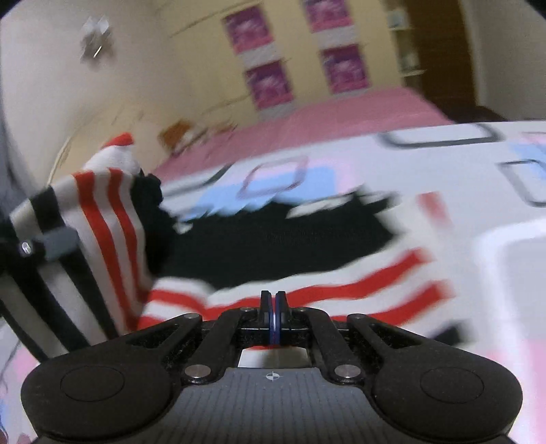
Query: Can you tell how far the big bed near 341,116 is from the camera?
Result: about 1.3 metres
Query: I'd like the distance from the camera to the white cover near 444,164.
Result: about 0.3 metres
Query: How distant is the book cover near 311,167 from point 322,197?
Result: I can't spot any book cover.
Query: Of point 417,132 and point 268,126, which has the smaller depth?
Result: point 417,132
